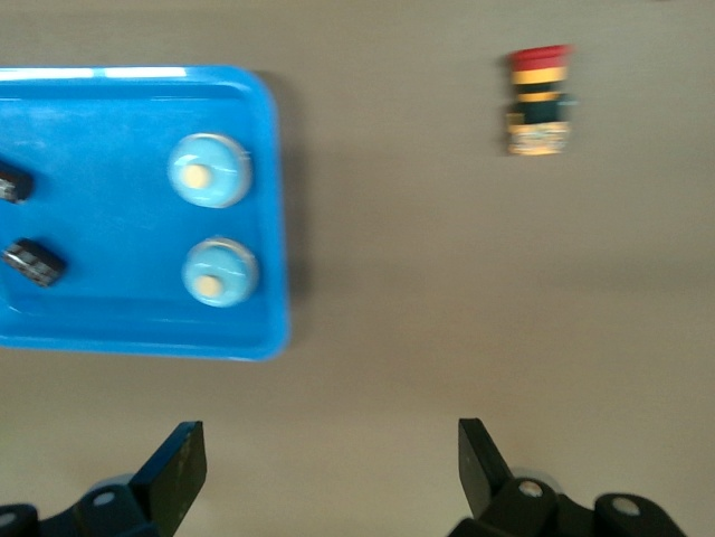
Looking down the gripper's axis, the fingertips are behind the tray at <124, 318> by 29 centimetres.
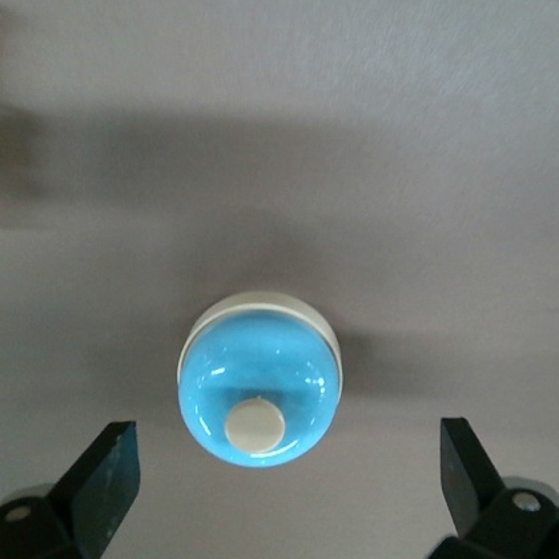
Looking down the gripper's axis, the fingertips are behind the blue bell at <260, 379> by 1 centimetre.
